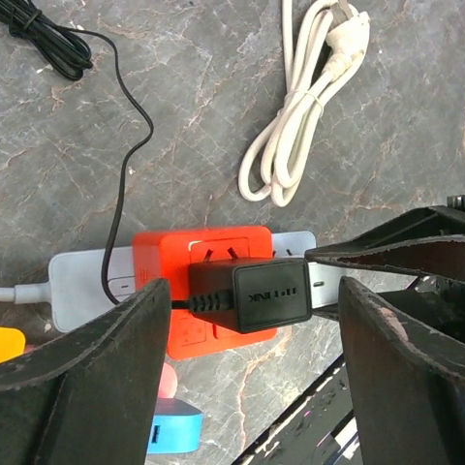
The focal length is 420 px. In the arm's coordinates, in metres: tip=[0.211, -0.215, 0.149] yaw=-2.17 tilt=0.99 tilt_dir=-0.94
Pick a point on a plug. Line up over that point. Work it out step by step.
Plug: pixel (250, 293)
Where the gripper would land: (242, 283)
Offset right in the picture ≈ 0.004 m
Offset up in the picture ≈ -0.004 m
Picture right, in the arm's axes = (cos(yaw), sin(yaw)) = (cos(-2.17), sin(-2.17)) = (-0.564, -0.826)
Picture up, in the arm's axes = (-sin(yaw), cos(yaw)) = (0.826, -0.564)
Move = offset right * picture right + offset up * picture up = 0.004 * (-0.564, -0.826) + (-0.004) * (0.826, -0.564) = (-0.006, -0.001) m
Target = tip + move = (0.211, -0.215) + (-0.006, -0.001) = (0.205, -0.216) m
Length of the move = sqrt((-0.006)^2 + (-0.001)^2) = 0.006 m
Lined up before moving (within 0.02 m)? 0.006 < 0.02, so yes
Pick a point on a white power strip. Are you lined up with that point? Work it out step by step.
White power strip: pixel (78, 300)
Where the gripper would land: (242, 283)
Offset right in the picture ≈ -0.050 m
Offset up in the picture ≈ -0.016 m
Picture right, in the arm's axes = (cos(yaw), sin(yaw)) = (cos(-2.17), sin(-2.17)) = (-0.564, -0.826)
Picture up, in the arm's axes = (-sin(yaw), cos(yaw)) = (0.826, -0.564)
Move = offset right * picture right + offset up * picture up = -0.050 * (-0.564, -0.826) + (-0.016) * (0.826, -0.564) = (0.015, 0.050) m
Target = tip + move = (0.211, -0.215) + (0.015, 0.050) = (0.226, -0.165) m
Length of the move = sqrt(0.015^2 + 0.050^2) = 0.052 m
Lined up (within 0.02 m)? 0.052 >= 0.02, so no
